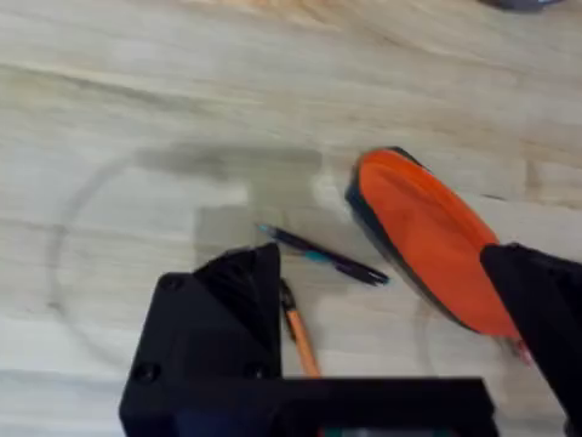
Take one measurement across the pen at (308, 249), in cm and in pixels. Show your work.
Physical size ≈ 13.9 cm
Edge pixels: (259, 228), (385, 283)
Size in pixels = √((385 − 259)² + (283 − 228)²) = 137 px
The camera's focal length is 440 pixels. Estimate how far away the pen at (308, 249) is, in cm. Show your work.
Depth = focal length × physical size ÷ size in pixels = 440 × 13.9 ÷ 137 = 44.6 cm
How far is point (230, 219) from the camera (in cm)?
43.0
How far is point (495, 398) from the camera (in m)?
0.483
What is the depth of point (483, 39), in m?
0.462
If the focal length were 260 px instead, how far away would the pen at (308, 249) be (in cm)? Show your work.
Depth = focal length × physical size ÷ size in pixels = 260 × 13.9 ÷ 137 = 26.4 cm
